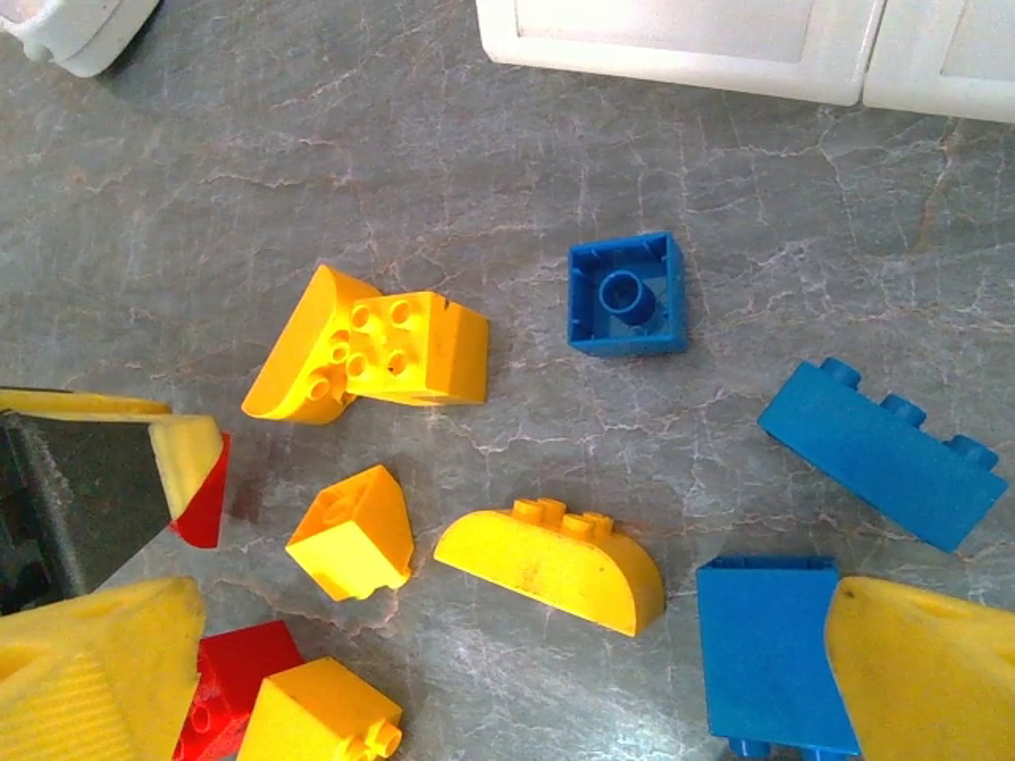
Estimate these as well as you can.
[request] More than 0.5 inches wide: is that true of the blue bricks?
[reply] Yes.
